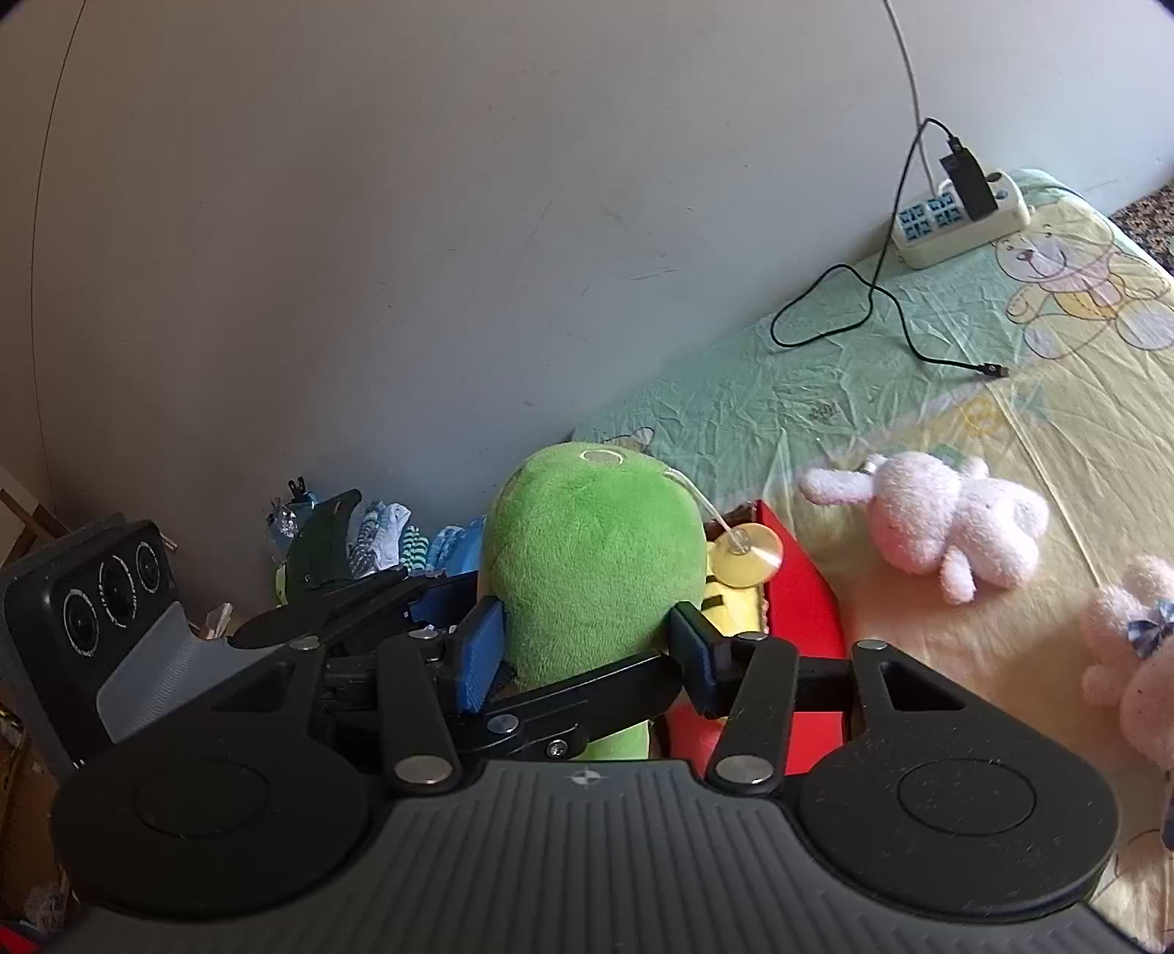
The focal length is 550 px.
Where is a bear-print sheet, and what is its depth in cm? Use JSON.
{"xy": [837, 389], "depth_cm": 48.9}
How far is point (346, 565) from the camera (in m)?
0.803
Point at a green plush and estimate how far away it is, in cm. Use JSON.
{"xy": [593, 541], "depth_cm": 13.9}
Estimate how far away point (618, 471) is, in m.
0.152
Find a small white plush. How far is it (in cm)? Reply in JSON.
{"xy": [963, 525], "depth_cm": 27.1}
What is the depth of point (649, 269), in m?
0.641
